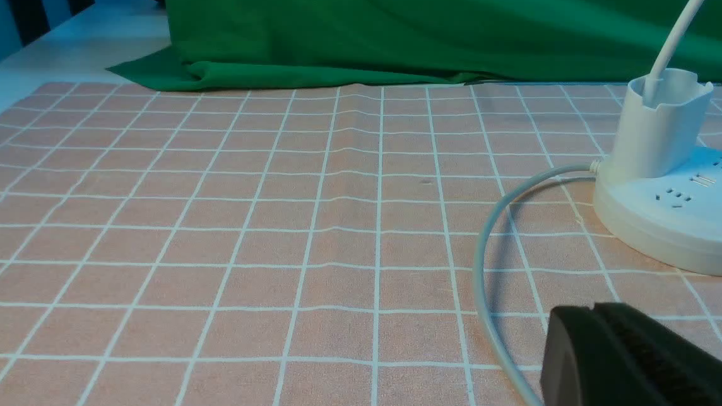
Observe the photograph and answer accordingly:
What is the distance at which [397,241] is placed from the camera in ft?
1.29

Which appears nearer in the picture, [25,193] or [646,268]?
[646,268]

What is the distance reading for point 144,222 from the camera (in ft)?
1.37

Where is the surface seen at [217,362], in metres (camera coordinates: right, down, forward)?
(-0.076, 0.085, 0.305)

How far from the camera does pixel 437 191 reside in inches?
17.58

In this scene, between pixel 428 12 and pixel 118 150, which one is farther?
pixel 428 12

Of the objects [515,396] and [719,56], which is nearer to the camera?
[515,396]

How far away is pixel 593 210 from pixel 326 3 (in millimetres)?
364

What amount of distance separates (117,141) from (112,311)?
0.23m

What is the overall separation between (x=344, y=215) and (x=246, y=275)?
0.295 feet

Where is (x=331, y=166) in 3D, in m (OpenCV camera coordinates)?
(-0.025, -0.031, 0.482)

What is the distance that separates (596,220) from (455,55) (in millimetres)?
295

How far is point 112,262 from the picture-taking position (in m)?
0.38

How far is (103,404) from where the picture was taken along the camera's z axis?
0.935 feet

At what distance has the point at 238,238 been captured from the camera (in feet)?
1.31

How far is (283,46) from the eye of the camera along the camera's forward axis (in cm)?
64.4

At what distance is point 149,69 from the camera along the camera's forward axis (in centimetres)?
68.2

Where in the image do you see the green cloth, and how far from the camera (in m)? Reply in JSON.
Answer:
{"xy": [348, 28], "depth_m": 0.629}
